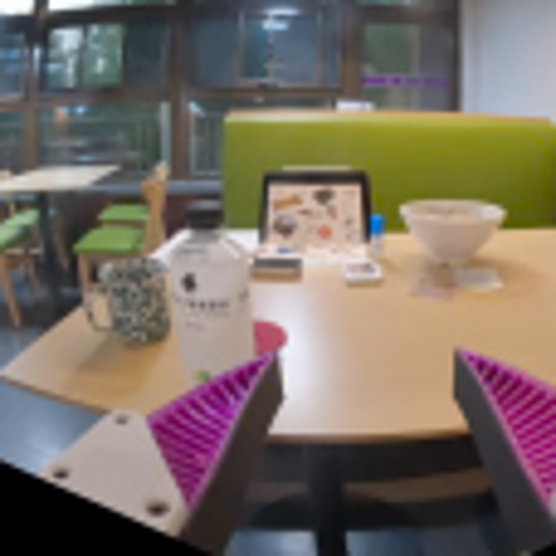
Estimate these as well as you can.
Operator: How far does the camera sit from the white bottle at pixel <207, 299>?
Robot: 34.3 cm
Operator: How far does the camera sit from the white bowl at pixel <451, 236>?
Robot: 71.1 cm
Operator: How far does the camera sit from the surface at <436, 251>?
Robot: 76.0 cm
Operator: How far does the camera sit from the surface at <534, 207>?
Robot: 149.9 cm
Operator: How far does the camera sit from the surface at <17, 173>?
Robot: 332.8 cm
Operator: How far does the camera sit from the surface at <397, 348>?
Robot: 49.4 cm
